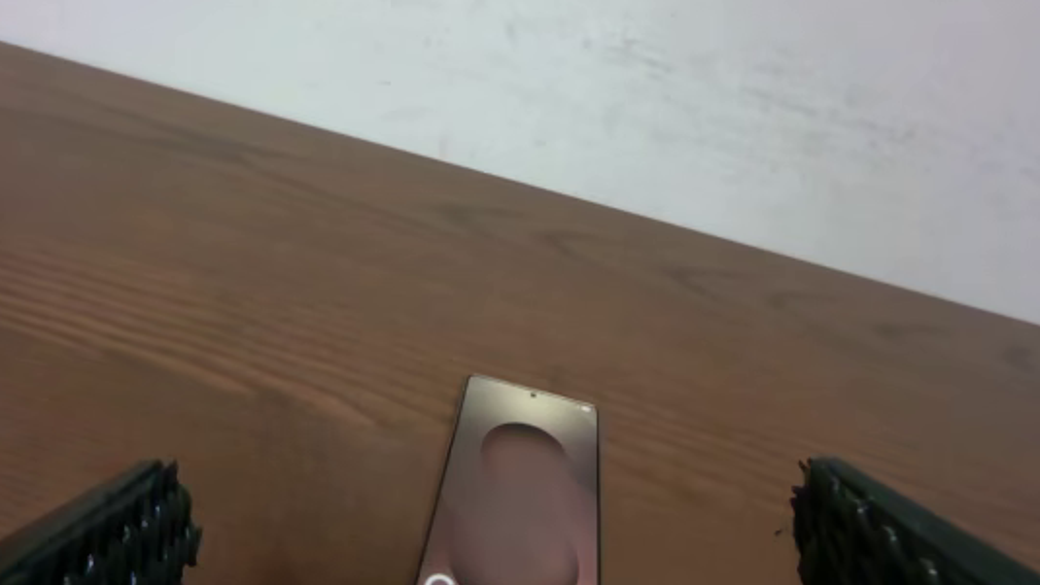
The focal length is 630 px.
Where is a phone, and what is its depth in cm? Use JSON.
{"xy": [512, 547], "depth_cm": 27.1}
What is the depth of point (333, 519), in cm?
26.9
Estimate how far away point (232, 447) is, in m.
0.286
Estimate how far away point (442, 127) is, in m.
0.600
